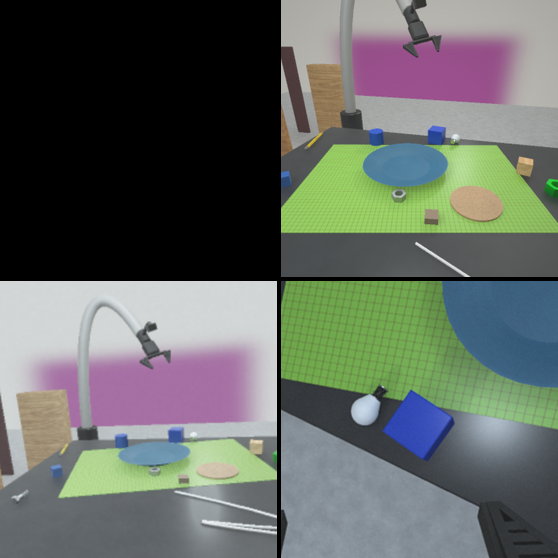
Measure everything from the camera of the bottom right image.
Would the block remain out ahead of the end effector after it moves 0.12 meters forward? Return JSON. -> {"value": true}
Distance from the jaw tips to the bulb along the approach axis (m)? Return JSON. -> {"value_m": 0.238}
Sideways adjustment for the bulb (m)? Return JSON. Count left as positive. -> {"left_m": 0.005}
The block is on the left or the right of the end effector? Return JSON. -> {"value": "right"}
